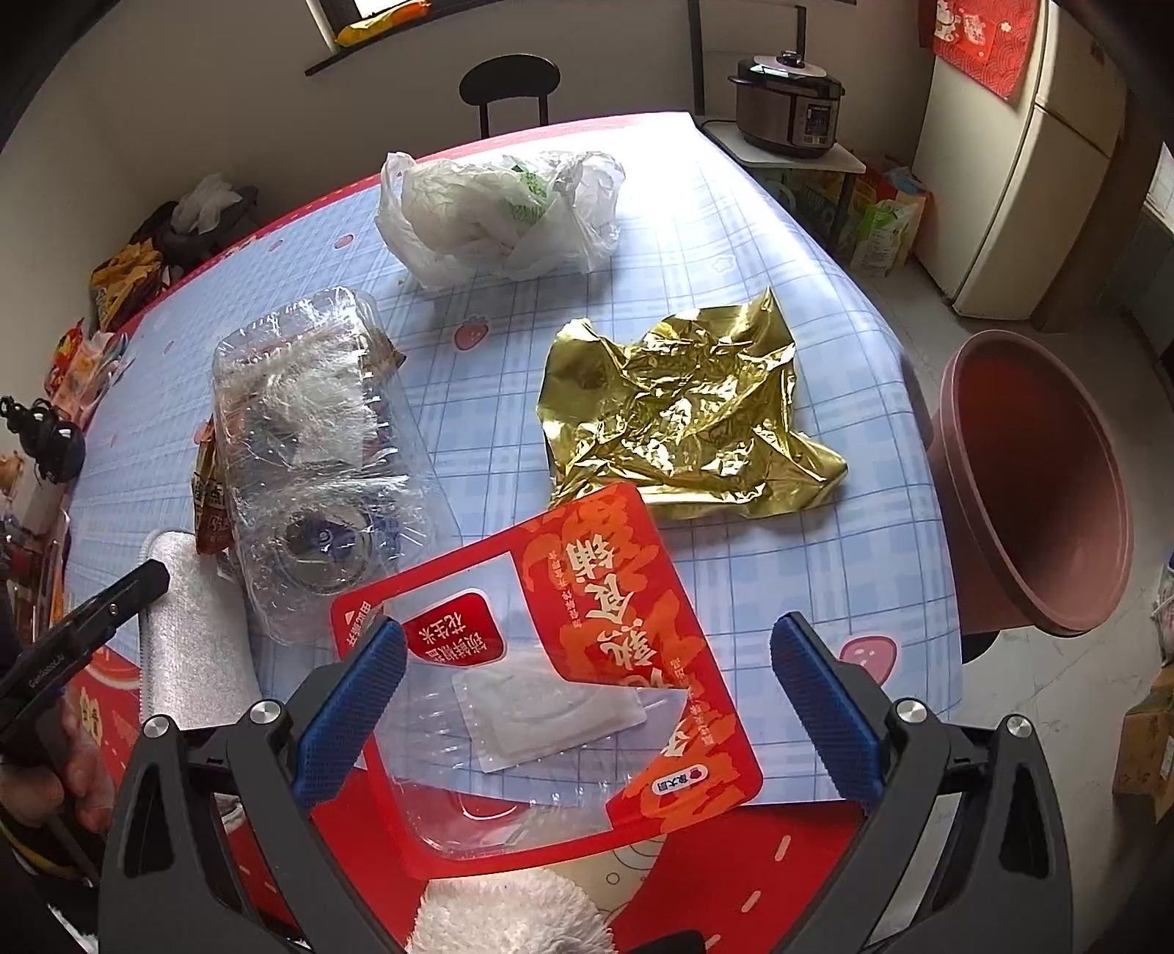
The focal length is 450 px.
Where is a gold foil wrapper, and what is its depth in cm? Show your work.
Location: (687, 412)
Edge pixels: (545, 437), (793, 398)
Size in the image = sqrt((793 - 545)^2 + (437 - 398)^2) = 251 px
Actual size ≈ 11.9 cm
Depth = focal length * actual size / size in the image = 450 * 11.9 / 251 = 21.3 cm
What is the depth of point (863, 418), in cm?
17.8
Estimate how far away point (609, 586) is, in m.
0.16
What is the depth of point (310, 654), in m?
0.21
